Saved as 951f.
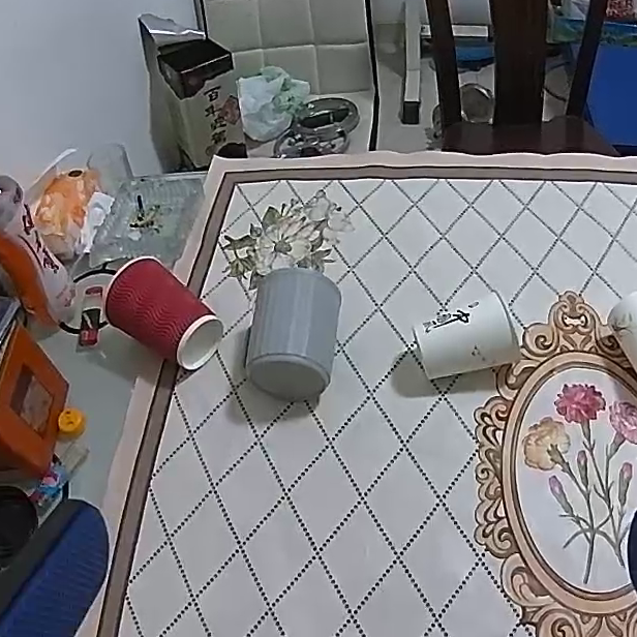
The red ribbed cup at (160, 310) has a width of 0.074 m.
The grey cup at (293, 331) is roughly 0.080 m across.
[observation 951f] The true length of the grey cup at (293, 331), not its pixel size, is 0.125 m.
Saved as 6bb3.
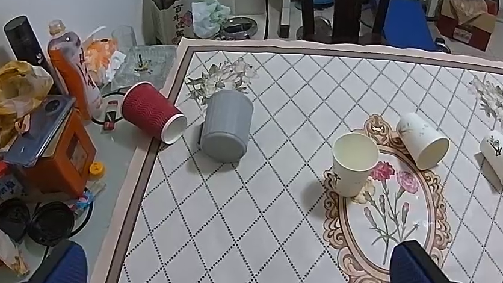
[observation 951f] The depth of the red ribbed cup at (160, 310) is 0.592 m.
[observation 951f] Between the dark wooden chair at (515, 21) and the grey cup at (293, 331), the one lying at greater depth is the dark wooden chair.
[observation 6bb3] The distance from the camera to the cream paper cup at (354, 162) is 0.516 m.
